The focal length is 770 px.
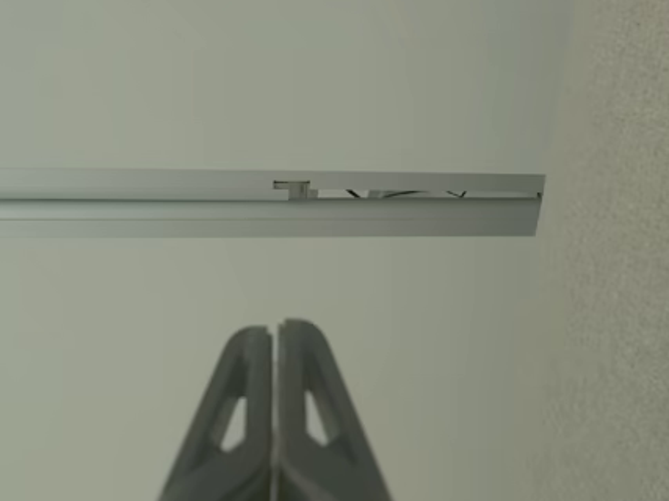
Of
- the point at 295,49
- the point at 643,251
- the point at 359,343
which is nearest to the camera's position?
the point at 643,251

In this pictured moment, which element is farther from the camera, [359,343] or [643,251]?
[359,343]

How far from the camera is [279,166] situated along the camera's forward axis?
726 millimetres

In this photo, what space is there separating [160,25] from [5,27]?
0.453ft

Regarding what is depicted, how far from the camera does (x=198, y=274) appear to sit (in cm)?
76.2

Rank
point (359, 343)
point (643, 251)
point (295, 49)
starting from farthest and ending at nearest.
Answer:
1. point (359, 343)
2. point (295, 49)
3. point (643, 251)

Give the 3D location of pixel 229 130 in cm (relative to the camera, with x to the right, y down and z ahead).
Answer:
(-9.9, -11.1, 71.0)

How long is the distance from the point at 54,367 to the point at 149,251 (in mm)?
171

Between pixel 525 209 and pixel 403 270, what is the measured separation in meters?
0.13

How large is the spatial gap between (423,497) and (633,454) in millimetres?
603

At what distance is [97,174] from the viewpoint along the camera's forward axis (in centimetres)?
71.7

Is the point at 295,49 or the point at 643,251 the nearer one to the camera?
the point at 643,251

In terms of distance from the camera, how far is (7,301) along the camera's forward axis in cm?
75.9

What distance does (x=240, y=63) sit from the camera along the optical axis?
68.8 cm

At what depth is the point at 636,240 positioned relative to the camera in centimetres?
31.6

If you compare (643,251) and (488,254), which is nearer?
(643,251)

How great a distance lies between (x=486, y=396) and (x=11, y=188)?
0.53m

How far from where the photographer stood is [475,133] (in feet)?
2.38

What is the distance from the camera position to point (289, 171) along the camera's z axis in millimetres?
727

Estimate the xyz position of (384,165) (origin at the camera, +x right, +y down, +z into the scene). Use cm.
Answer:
(4.4, -7.9, 73.1)

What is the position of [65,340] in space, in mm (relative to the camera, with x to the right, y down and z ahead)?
(-282, 94, 778)

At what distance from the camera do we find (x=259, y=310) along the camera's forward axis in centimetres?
76.5

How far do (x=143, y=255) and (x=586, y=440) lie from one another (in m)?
0.51
